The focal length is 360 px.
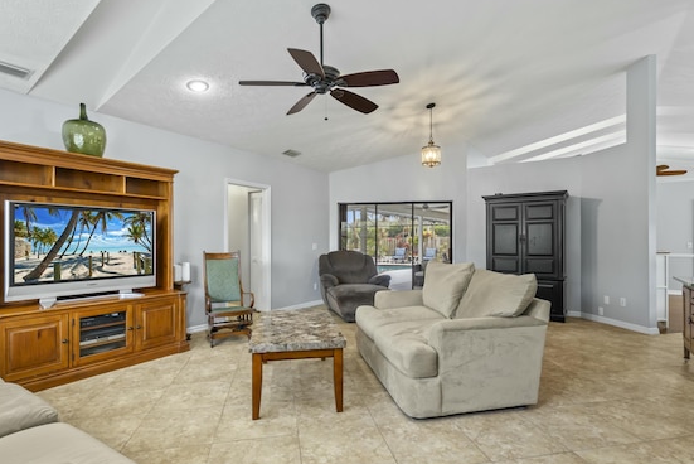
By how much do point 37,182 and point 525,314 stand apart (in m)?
4.07

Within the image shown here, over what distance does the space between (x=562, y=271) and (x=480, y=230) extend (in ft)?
5.23

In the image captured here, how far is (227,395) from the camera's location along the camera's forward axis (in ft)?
8.77

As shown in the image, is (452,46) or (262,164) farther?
(262,164)

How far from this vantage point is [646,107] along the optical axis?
4291mm

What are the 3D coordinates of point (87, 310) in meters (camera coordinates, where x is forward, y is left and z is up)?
(3.06, 2.20, -0.67)

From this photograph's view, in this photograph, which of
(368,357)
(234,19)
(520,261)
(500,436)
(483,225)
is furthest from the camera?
(483,225)

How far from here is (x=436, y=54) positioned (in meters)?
3.45

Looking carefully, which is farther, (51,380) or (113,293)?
(113,293)

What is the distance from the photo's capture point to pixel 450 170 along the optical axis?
21.8ft

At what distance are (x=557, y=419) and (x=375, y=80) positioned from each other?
2588 mm

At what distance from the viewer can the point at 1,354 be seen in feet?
8.59

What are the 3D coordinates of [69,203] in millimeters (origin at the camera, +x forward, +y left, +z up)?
(3293, 2506, 251)

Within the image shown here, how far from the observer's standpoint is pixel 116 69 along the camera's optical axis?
3.29 m

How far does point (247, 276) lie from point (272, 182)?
165cm

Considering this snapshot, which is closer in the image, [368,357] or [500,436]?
[500,436]

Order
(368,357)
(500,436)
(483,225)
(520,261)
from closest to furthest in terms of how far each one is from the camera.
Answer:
(500,436) < (368,357) < (520,261) < (483,225)

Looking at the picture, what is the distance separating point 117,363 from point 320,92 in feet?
9.65

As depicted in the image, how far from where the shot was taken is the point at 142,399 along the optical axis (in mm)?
2610

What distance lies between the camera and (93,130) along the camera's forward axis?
10.7ft

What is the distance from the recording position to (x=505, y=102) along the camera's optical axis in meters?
4.83

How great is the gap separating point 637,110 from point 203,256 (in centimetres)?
570

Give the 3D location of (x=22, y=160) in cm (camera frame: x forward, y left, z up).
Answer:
(285, 253, 55)
